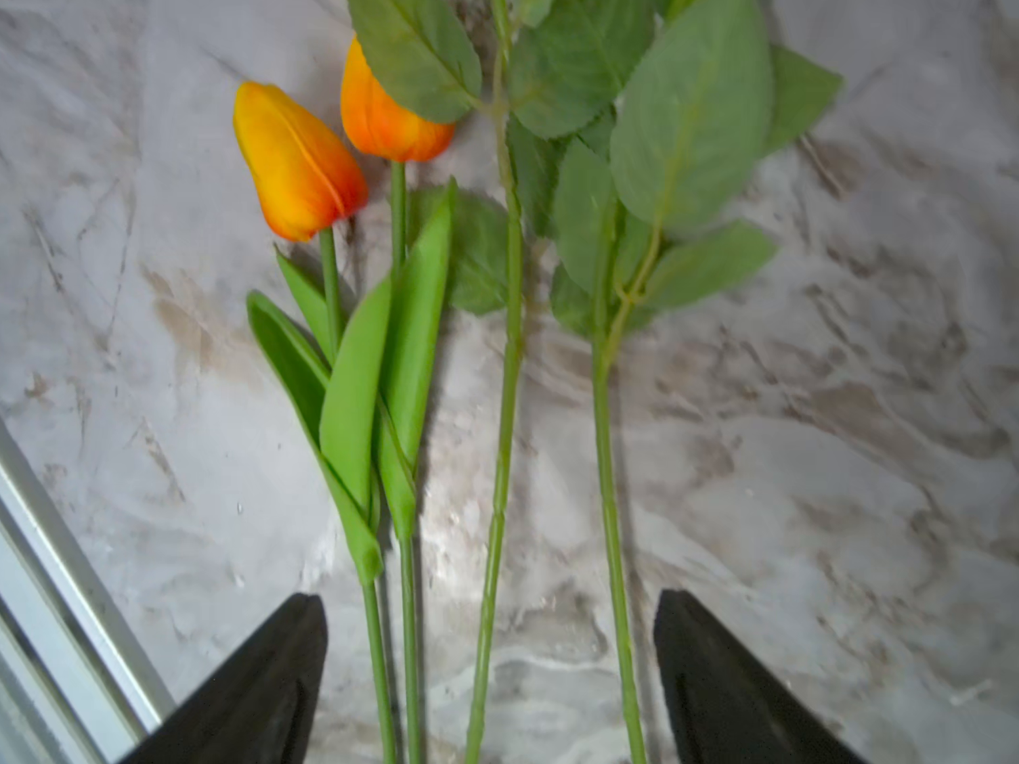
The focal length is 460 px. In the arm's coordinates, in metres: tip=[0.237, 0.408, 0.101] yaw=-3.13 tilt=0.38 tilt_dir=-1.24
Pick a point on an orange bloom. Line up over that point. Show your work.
Orange bloom: at (310, 182)
Spot straight below the gripper: (521, 474)
Error right in the picture ≈ -0.064 m
Error up in the picture ≈ 0.095 m
Picture right, in the arm's axes = (cos(yaw), sin(yaw)) = (cos(-3.13), sin(-3.13)) = (-1.000, -0.012)
Picture up, in the arm's axes = (-sin(yaw), cos(yaw)) = (0.012, -1.000)
Move = error right × picture right + error up × picture up = -0.064 × (-1.000, -0.012) + 0.095 × (0.012, -1.000) = (0.065, -0.094) m
New position = tip + move = (0.237, 0.408) + (0.065, -0.094) = (0.302, 0.314) m
Length of the move = √(0.065² + (-0.094)²) = 0.114 m
Lined up before moving (within 0.02 m)? 0.114 ≥ 0.02, so no
